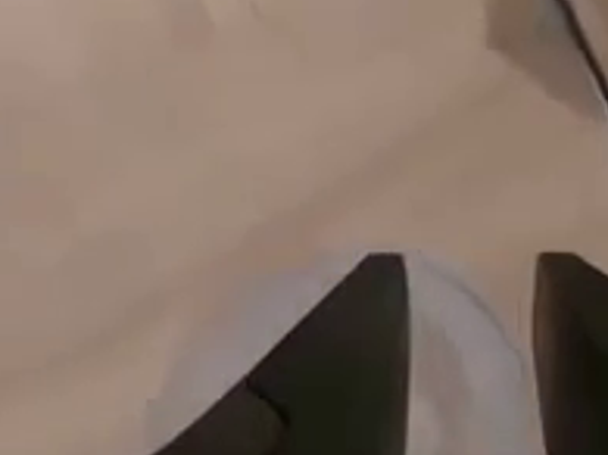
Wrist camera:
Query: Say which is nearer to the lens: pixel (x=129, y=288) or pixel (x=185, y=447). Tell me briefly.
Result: It looks like pixel (x=185, y=447) is nearer.
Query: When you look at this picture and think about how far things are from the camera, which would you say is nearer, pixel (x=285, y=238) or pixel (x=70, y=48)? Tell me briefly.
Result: Pixel (x=285, y=238) is the nearer one.
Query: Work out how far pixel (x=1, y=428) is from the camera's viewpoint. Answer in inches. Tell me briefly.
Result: Estimated at 11.8 inches.
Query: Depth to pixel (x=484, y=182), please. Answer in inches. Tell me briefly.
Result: Roughly 10.7 inches from the viewpoint.
